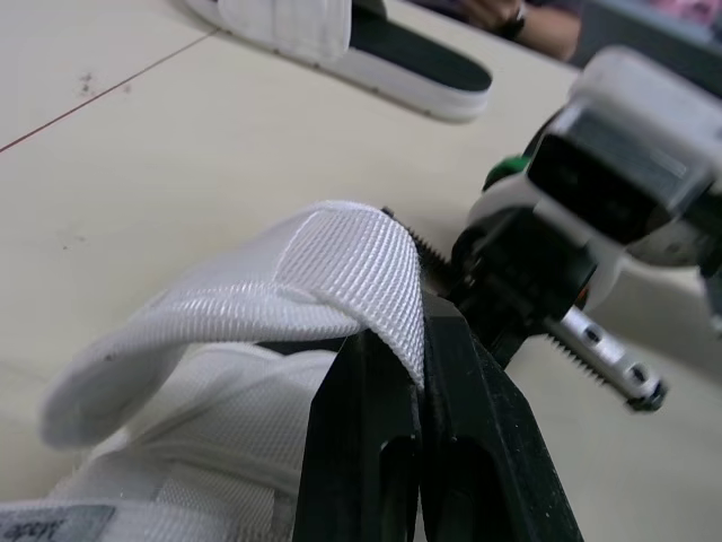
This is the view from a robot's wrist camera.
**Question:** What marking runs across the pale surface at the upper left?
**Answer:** A thin red line

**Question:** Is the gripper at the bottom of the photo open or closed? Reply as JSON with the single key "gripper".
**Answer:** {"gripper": "closed"}

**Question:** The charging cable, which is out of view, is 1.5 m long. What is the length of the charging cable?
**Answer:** The charging cable is 1.5 m long.

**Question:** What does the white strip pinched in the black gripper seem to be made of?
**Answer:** Woven fabric

**Question:** Need depth of the white strap at (x=340, y=264) from the camera. Answer in m. Return JSON.
**Answer:** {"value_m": 0.070}

